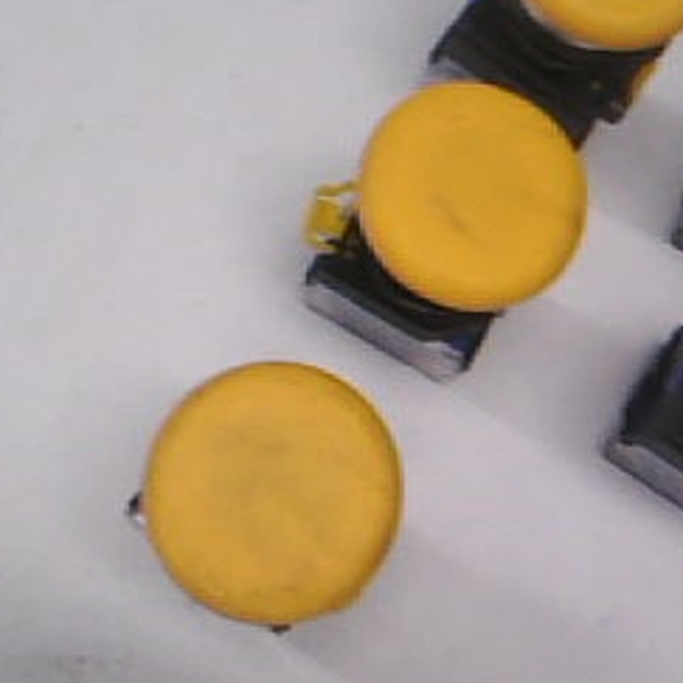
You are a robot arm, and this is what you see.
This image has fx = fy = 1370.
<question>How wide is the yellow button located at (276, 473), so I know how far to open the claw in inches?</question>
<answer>Somewhere near 1.5 inches.</answer>
